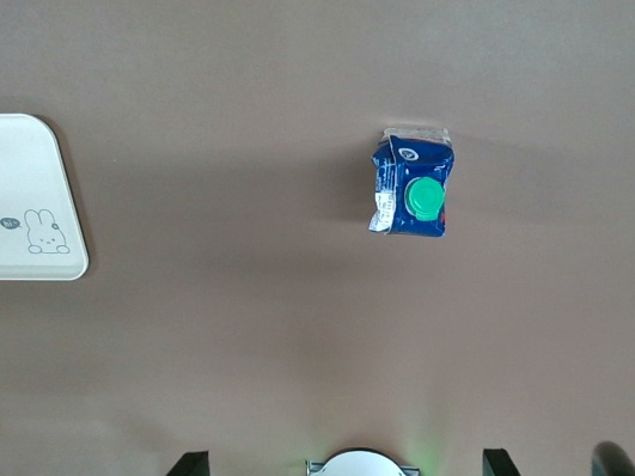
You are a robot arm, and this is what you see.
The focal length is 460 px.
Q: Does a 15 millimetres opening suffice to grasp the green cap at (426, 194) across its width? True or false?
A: False.
